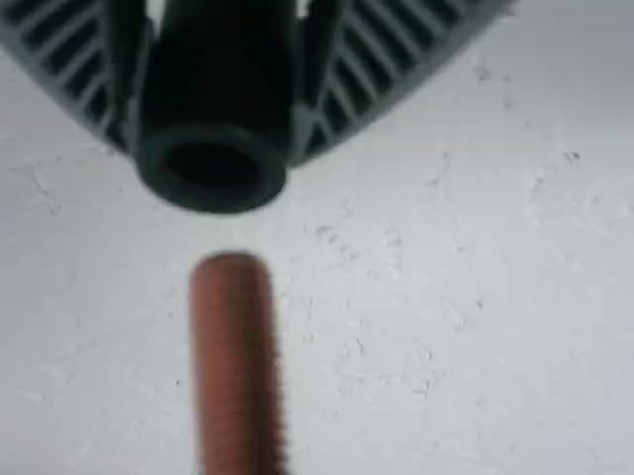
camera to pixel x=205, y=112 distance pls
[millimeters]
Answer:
70 millimeters from the camera.
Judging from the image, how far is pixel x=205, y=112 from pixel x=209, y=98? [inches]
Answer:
The distance is about 0.1 inches.
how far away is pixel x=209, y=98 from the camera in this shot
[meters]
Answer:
0.070 meters, roughly.
